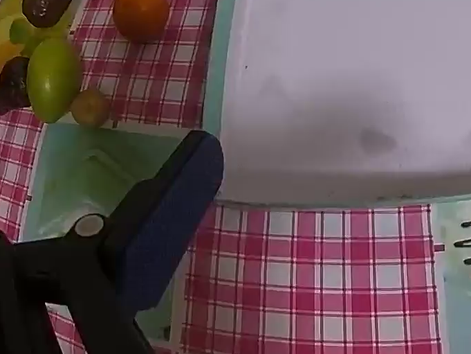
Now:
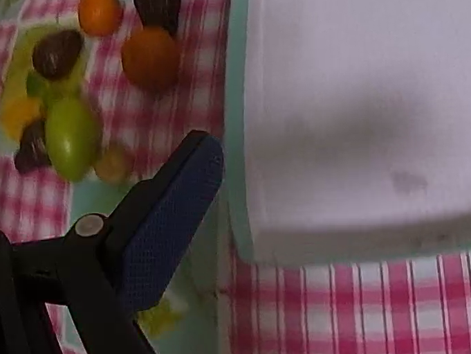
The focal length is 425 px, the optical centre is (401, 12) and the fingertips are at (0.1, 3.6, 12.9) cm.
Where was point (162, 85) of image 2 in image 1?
[149, 36]
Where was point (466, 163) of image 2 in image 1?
[432, 128]
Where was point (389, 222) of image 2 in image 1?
[355, 177]
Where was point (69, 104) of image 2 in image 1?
[53, 50]
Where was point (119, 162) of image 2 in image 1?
[97, 103]
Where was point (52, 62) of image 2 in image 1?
[42, 6]
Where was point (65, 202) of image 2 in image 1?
[36, 142]
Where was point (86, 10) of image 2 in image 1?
out of view
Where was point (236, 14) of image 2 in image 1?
out of view
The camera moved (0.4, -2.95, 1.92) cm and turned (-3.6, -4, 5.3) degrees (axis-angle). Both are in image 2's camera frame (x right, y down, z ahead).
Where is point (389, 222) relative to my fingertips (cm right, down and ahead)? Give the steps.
Same point in image 1: (355, 177)
Lens distortion: too large to triangulate
Depth by eye: about 18.5 cm
Right of the camera: about -0.6 cm
Down from the camera: about 10.0 cm
From the fingertips = (right, down, depth) - fingertips = (-0.6, 10.0, 18.5) - (0.1, 3.6, 12.9) = (-0.7, 6.4, 5.6) cm
Is that point where the fingertips would close? no
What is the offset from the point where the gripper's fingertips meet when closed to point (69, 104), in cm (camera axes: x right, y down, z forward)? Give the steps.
Same point in image 1: (53, 50)
Lens distortion: too large to triangulate
Depth by eye: about 19.3 cm
Right of the camera: about -19.9 cm
Down from the camera: about 5.6 cm
From the fingertips = (right, down, depth) - fingertips = (-19.9, 5.6, 19.3) - (0.1, 3.6, 12.9) = (-20.0, 2.0, 6.4) cm
Is that point where the fingertips would close? no
